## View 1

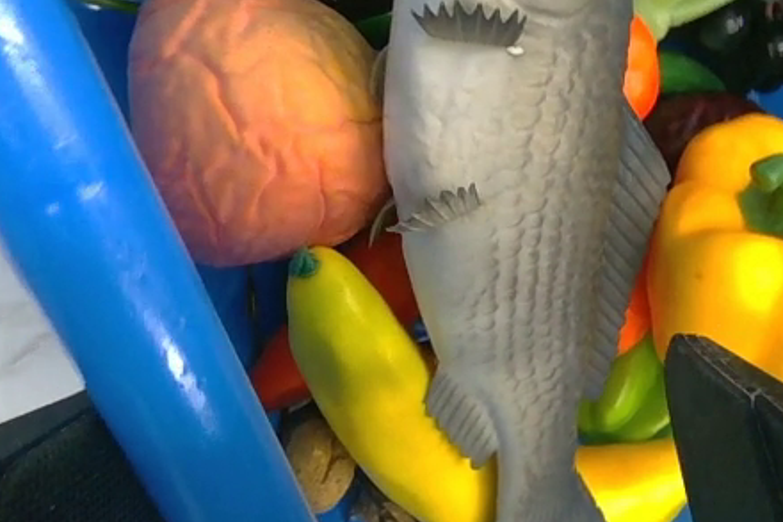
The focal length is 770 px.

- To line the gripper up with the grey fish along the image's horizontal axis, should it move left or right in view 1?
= right
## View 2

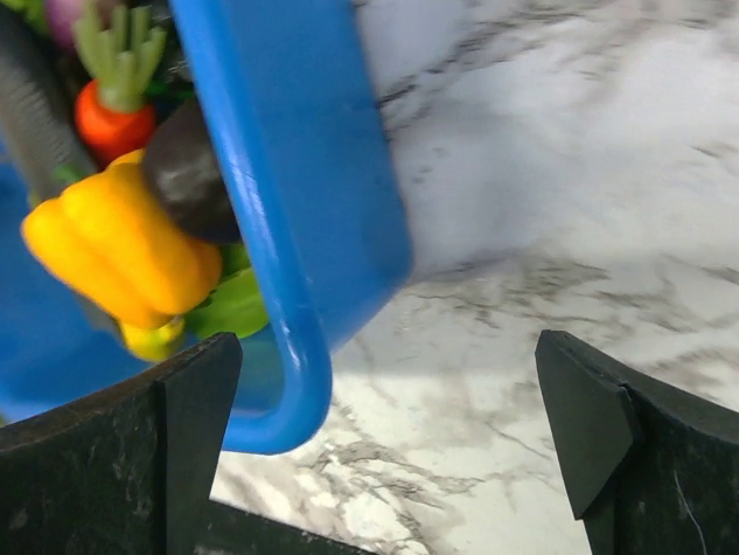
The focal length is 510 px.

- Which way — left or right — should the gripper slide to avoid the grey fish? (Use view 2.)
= right
